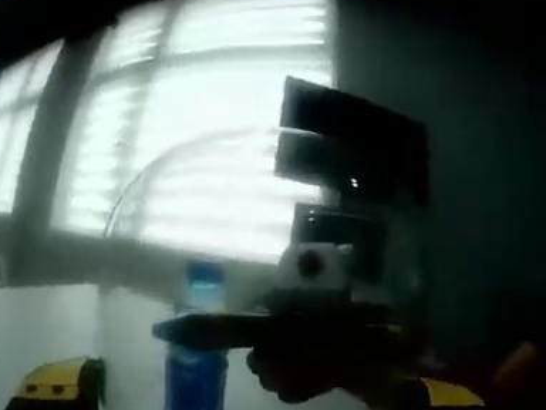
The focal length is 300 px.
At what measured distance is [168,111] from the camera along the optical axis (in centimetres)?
168.1

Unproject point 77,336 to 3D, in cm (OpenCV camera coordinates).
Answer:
(-39.9, 25.8, 47.4)

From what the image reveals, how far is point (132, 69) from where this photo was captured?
1.870 metres

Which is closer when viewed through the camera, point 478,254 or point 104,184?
point 478,254

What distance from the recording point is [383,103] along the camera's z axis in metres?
1.371

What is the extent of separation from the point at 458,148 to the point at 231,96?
3.975ft

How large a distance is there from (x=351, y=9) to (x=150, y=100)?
140.8cm

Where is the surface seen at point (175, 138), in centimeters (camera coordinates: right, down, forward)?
(-54.4, -38.4, 161.8)

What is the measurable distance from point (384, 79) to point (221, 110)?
2.927 feet

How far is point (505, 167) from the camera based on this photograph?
1127 millimetres

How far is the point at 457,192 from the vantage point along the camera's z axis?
46.14 inches

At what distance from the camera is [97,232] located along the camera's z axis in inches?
63.24

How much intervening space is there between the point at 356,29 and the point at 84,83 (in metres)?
2.082

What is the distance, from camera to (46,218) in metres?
1.764

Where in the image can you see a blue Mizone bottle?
[198,366]

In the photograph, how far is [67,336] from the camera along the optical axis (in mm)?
460
